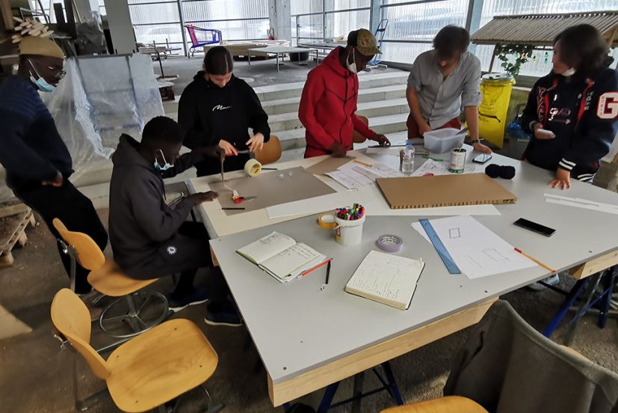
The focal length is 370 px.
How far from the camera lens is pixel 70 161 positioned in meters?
2.16

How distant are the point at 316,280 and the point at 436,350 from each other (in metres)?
1.12

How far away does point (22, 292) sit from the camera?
247 centimetres

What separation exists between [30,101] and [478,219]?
2.31 m

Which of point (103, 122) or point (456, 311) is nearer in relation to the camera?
point (456, 311)

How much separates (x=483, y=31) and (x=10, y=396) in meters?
5.79

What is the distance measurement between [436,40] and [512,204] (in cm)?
124

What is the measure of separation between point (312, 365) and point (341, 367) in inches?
4.6

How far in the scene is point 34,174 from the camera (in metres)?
1.88

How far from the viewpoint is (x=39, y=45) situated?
1.89m

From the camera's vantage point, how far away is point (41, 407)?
1.72 metres

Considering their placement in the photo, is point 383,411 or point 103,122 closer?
point 383,411

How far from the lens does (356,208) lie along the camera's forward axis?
1.48m

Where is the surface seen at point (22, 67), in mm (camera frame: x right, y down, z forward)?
(-1530, -739, 1883)

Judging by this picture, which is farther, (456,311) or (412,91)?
(412,91)

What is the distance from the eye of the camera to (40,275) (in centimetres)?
263

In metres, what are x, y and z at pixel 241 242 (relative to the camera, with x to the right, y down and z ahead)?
(-0.28, 0.15, 1.50)

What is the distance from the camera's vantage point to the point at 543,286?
252 centimetres

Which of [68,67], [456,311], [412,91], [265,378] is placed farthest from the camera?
[68,67]

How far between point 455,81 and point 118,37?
4053 mm

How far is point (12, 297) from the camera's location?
7.95 feet

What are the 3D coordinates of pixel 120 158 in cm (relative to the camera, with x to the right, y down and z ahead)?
(-84, -21, 161)

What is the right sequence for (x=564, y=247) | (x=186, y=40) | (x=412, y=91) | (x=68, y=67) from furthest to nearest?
(x=186, y=40)
(x=68, y=67)
(x=412, y=91)
(x=564, y=247)
